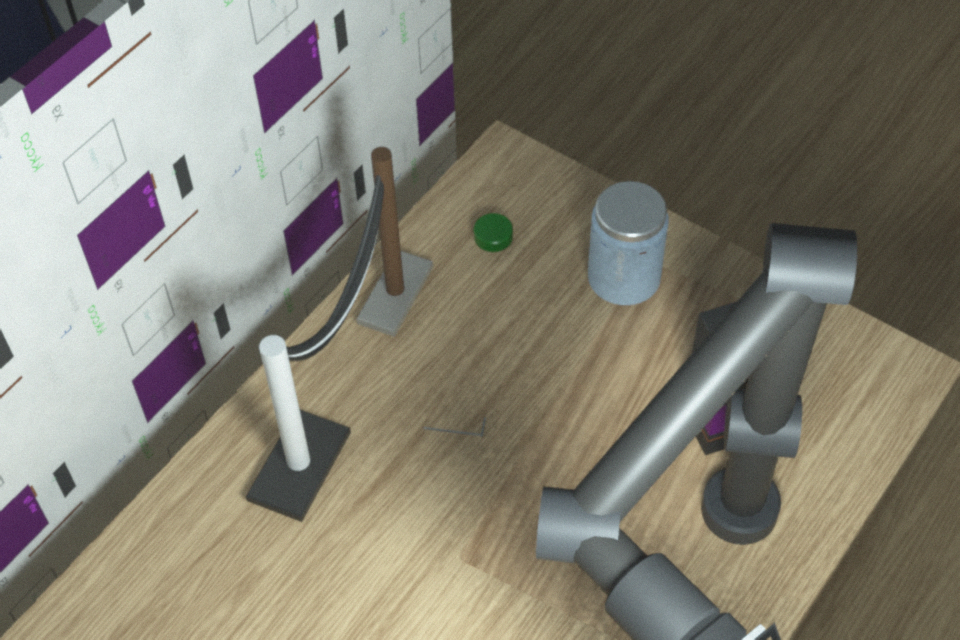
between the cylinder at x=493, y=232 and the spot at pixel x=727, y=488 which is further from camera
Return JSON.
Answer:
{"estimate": "cylinder at x=493, y=232"}
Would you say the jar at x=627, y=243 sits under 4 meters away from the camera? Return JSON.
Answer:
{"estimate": true}
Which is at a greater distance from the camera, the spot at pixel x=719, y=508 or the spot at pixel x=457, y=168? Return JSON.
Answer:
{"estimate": "spot at pixel x=457, y=168"}
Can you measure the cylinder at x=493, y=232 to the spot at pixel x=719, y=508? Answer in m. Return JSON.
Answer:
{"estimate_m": 0.47}
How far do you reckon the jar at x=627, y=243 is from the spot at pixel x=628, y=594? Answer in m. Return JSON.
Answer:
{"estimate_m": 0.58}
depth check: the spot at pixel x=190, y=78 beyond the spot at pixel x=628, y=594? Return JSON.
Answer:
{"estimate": true}
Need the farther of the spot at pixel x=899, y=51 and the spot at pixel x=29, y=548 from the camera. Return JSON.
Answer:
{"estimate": "spot at pixel x=899, y=51"}
